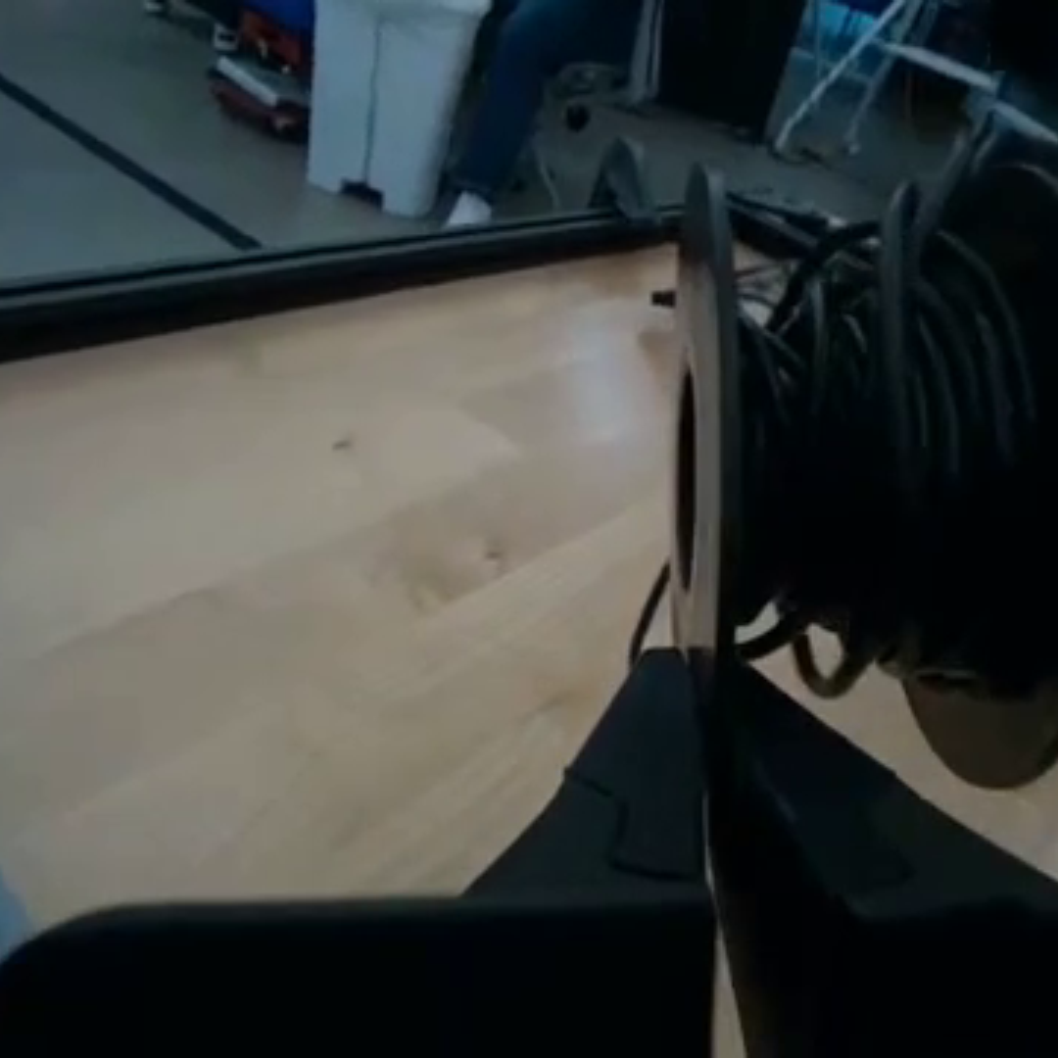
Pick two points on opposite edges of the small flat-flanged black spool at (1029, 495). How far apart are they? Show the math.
Real span ≈ 6.8 cm
Opposite edges: (1003, 785), (1057, 185)
Span in the image = √((1057 - 1003)² + (785 - 185)²) = 602 px
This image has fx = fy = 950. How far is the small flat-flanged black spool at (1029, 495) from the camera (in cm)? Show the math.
Depth = focal length × real span / span in the image = 950 × 6.8 / 602 = 10.7 cm
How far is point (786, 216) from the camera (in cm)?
66.4
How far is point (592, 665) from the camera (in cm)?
27.5
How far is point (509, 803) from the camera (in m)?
0.228
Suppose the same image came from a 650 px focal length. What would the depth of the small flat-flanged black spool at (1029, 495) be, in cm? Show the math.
Depth = focal length × real span / span in the image = 650 × 6.8 / 602 = 7.3 cm
